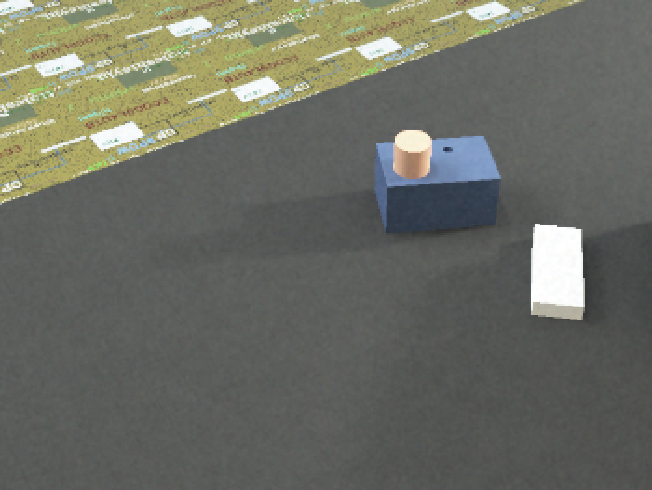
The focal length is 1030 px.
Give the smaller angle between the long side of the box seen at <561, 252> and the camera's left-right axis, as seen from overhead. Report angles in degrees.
80°

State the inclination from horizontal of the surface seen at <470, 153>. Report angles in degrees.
0°

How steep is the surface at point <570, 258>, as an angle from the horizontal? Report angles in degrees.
0°

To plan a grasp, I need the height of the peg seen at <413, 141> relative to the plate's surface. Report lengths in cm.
2.1 centimetres

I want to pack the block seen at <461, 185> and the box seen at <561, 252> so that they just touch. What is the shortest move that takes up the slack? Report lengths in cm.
2.6 centimetres

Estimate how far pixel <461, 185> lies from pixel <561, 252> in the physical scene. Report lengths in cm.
7.5 centimetres

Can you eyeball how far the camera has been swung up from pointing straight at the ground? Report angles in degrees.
48°

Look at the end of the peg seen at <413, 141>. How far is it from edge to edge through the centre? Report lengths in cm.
2.3 centimetres

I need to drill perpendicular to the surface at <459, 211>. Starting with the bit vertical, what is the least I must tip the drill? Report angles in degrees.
90°

